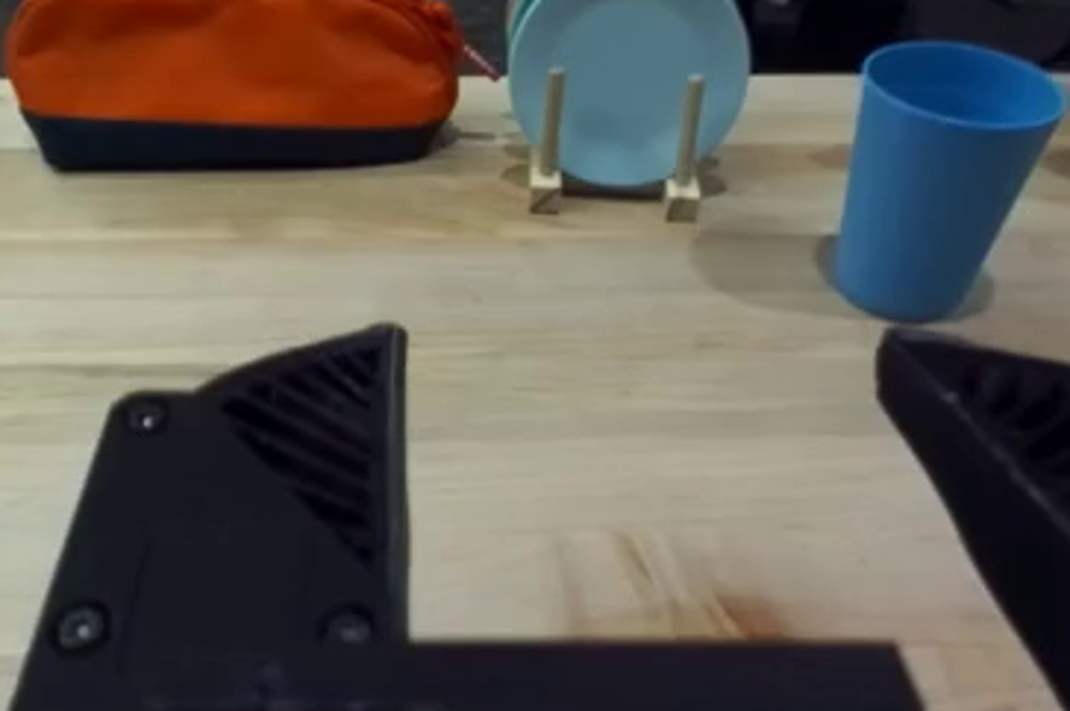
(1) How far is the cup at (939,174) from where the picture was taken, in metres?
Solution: The cup at (939,174) sits about 0.420 m away.
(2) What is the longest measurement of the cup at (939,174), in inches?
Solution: 4.8 in, roughly.
